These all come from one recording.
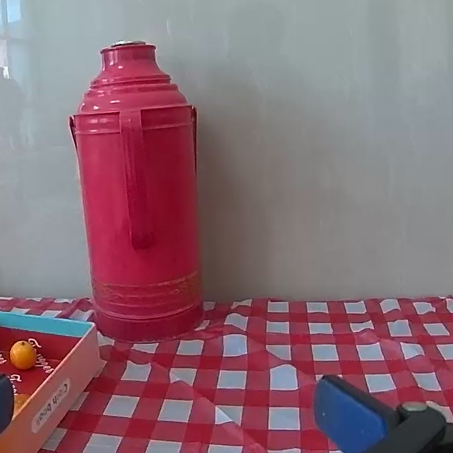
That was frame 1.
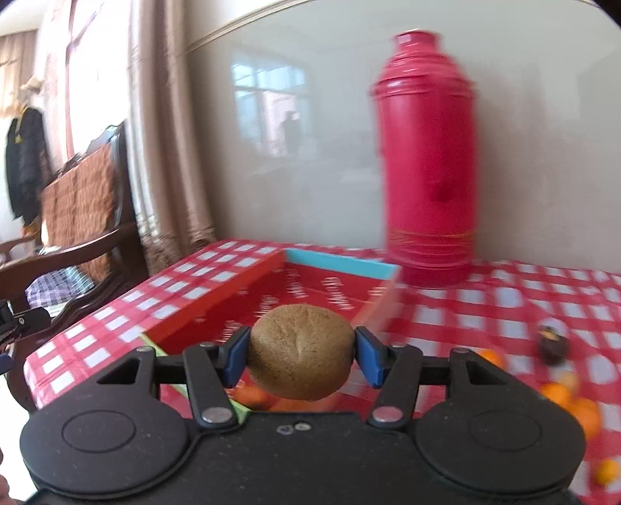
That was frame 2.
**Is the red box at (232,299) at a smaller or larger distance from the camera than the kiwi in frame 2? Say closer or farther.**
farther

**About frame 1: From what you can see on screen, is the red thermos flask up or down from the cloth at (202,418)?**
up

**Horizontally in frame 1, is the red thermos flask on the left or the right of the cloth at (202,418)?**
left

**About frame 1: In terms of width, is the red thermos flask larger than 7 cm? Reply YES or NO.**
YES

